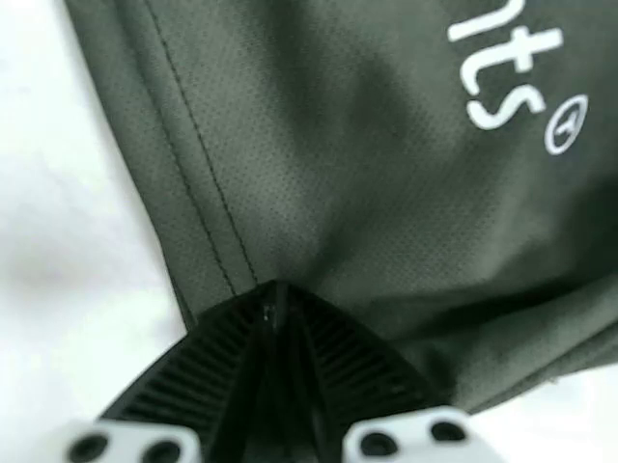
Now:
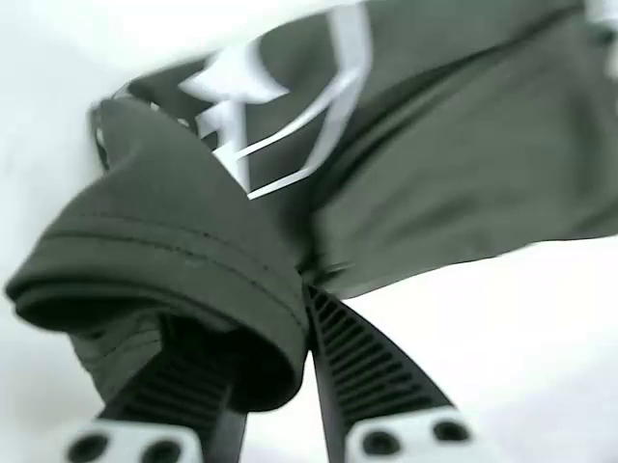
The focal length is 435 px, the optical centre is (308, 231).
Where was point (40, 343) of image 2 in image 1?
[29, 392]
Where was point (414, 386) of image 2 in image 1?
on the gripper
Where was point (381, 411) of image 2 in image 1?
on the gripper
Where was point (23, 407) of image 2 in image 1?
out of view
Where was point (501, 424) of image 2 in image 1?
out of view
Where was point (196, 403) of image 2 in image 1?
on the gripper
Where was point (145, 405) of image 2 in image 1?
on the gripper
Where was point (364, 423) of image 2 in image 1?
on the gripper
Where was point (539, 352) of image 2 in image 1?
out of view
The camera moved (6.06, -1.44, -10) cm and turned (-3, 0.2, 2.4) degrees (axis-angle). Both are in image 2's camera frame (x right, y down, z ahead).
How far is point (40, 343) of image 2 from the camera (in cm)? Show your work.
Same point in image 1: (29, 392)
Lens distortion: small
Corrected for the turn = (29, 392) rotated by (3, -0.2, -2.4) degrees = (38, 378)
Disparity in y = 378 − 343 = 35 px
Pixels from centre = 378 − 231 = 147 px
Depth = (focal length × move down − pixels from centre × move ahead) / disparity = (435 × (-1.44) − 147 × (-10)) / 35 = (-626.4 − (-1470)) / 35 = 843.6 / 35 = 24.1 cm
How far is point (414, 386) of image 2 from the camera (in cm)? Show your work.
Same point in image 1: it moves with the camera, so can't triangulate
Depth ≈ 8.8 cm
